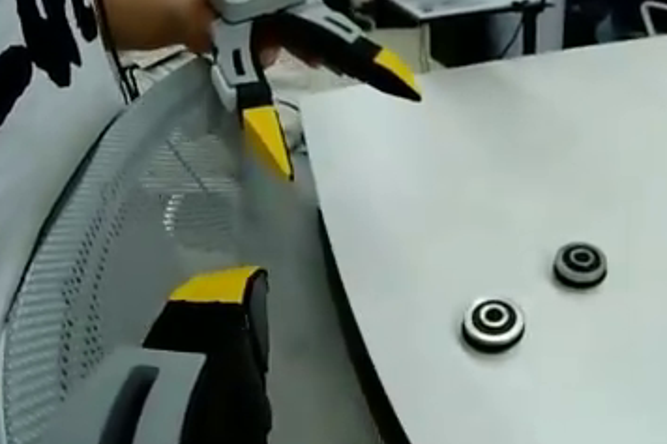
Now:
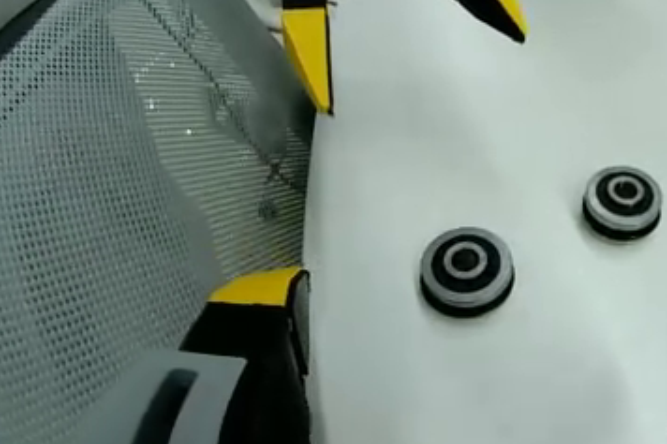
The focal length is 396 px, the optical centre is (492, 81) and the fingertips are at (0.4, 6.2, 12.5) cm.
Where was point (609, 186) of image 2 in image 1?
[571, 255]
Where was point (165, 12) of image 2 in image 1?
[189, 149]
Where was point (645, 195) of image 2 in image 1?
[595, 259]
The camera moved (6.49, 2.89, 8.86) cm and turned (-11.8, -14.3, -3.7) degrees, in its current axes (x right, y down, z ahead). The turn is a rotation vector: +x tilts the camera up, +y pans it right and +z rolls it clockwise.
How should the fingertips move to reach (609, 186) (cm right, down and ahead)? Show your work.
Same point in image 1: (571, 255)
Lens distortion: noticeable, but triangulation still works here
With the camera's turn undone = (571, 255) rotated by (11.8, 14.3, 3.7) degrees = (663, 182)
Parallax in x = 663 - 609 = 54 px
Pixels from centre = 663 - 492 = 171 px
Depth = (focal length * move right - pixels from centre * move ahead) / parallax = (396 * 6.49 - 171 * 8.86) / 54 = (2570.04 - 1515.06) / 54 = 1054.98 / 54 = 19.5 cm
Right of the camera ≈ 6.1 cm
Down from the camera ≈ 5.5 cm
Offset = (right, down, depth) - fingertips = (6.1, 5.5, 19.5) - (0.4, 6.2, 12.5) = (5.7, -0.7, 7.0) cm
Between the fingers? no
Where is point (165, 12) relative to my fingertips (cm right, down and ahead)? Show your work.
Same point in image 1: (189, 149)
Lens distortion: too large to triangulate
Depth by eye ≈ 18.3 cm
Right of the camera ≈ -20.5 cm
Down from the camera ≈ -4.3 cm
Offset = (right, down, depth) - fingertips = (-20.5, -4.3, 18.3) - (0.4, 6.2, 12.5) = (-20.9, -10.5, 5.8) cm
Between the fingers? no
